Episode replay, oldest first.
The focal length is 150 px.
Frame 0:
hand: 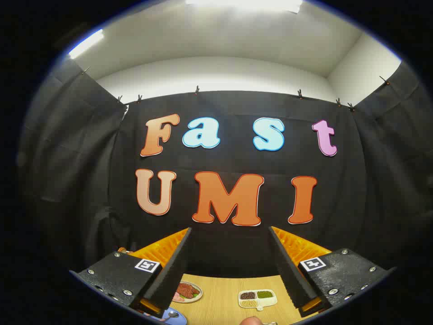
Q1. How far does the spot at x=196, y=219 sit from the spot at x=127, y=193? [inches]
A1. 21 inches

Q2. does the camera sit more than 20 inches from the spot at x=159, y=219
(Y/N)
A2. Y.

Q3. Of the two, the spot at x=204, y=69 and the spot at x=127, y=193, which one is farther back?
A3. My answer is the spot at x=204, y=69.

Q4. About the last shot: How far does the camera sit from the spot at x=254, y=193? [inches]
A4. Roughly 27 inches.

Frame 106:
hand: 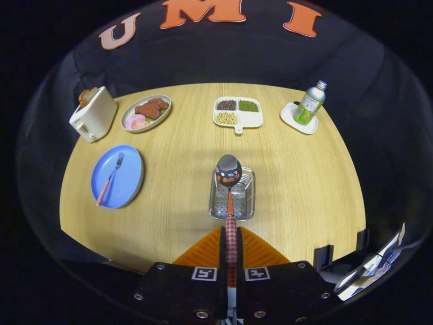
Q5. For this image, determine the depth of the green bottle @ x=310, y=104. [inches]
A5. 13 inches.

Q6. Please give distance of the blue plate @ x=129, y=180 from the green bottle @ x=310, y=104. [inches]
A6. 22 inches or so.

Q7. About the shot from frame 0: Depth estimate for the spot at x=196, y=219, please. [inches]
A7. 28 inches.

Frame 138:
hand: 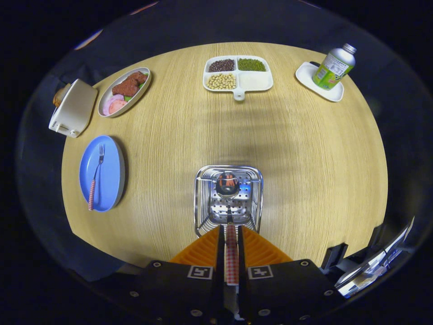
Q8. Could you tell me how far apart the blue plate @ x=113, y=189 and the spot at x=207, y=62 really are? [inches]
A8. About 17 inches, straight-line.

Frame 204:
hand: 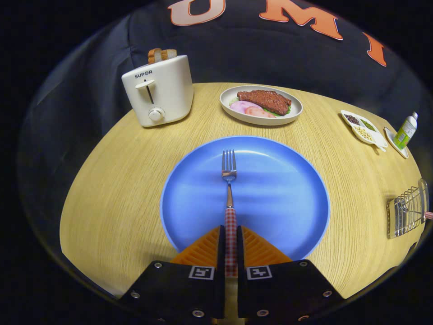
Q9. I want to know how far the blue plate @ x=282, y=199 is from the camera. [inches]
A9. Close to 7 inches.

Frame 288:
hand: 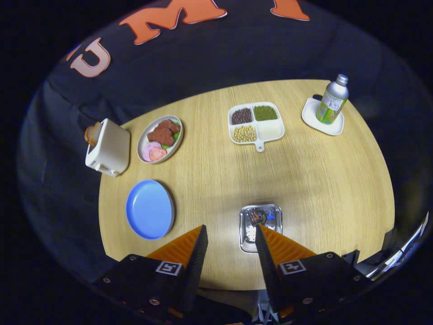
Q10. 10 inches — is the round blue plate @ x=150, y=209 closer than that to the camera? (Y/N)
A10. N.

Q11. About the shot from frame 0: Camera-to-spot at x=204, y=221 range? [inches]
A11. It's about 28 inches away.

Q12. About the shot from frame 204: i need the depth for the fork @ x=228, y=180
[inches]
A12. Maybe 8 inches.

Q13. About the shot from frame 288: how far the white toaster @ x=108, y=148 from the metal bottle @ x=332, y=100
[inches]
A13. Somewhere around 27 inches.

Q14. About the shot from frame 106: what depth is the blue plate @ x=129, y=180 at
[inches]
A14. That's 14 inches.

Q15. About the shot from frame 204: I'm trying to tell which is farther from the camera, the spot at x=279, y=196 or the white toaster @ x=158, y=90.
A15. The white toaster @ x=158, y=90 is further.

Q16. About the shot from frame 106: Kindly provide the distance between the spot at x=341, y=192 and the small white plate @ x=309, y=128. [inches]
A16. The distance is about 10 inches.

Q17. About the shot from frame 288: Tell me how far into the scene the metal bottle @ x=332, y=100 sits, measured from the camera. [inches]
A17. That's 9 inches.

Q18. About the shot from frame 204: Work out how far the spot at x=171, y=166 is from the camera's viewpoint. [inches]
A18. That's 10 inches.

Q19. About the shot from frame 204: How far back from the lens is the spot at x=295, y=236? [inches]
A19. It's roughly 5 inches from the lens.

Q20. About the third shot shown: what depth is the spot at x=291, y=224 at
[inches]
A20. Estimated at 9 inches.

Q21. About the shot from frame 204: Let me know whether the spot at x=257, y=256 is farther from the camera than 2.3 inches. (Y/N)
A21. Y.

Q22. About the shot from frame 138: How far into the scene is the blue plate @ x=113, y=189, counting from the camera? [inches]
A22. 11 inches, roughly.

